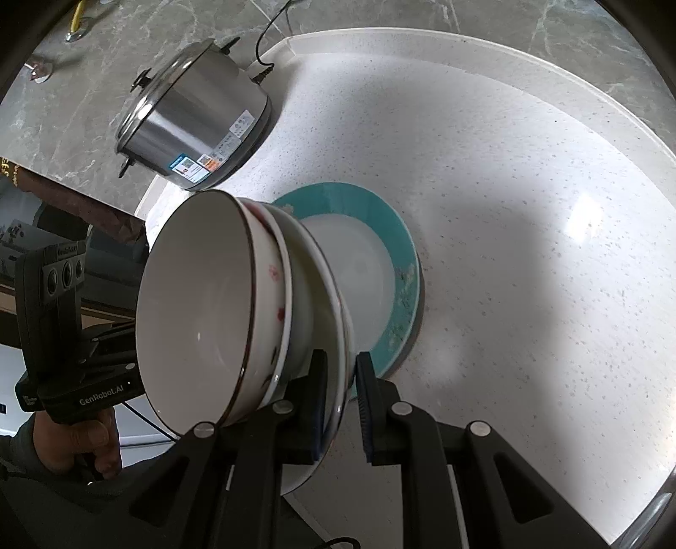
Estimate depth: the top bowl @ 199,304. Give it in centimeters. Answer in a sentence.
It's roughly 15.1 centimetres from the lens.

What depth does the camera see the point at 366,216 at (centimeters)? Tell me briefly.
Depth: 23.6 centimetres.

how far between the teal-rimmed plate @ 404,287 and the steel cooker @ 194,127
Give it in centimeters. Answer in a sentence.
The distance is about 36.4 centimetres.

